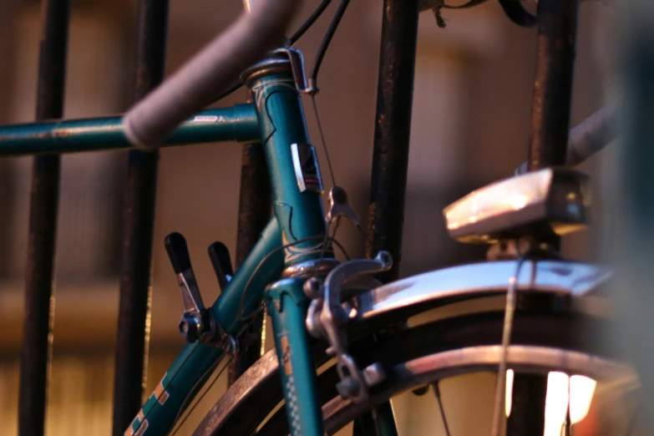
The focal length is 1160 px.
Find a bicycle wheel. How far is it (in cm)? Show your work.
Location: (428, 365)
Endpoints: (197, 428), (611, 321)
Span in pixels = √((611 − 197)² + (428 − 321)²) = 428 px
Physical span ≈ 30.0 cm
Depth = focal length × physical span / span in pixels = 1160 × 30.0 / 428 = 81.3 cm
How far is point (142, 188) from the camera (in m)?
1.202
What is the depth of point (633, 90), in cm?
65.7
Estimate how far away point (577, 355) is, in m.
0.747
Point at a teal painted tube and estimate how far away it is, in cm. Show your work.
Location: (207, 355)
Endpoints: (142, 433), (279, 233)
Span in pixels = √((279 − 142)² + (433 − 233)²) = 242 px
Physical span ≈ 20.5 cm
Depth = focal length × physical span / span in pixels = 1160 × 20.5 / 242 = 98.3 cm
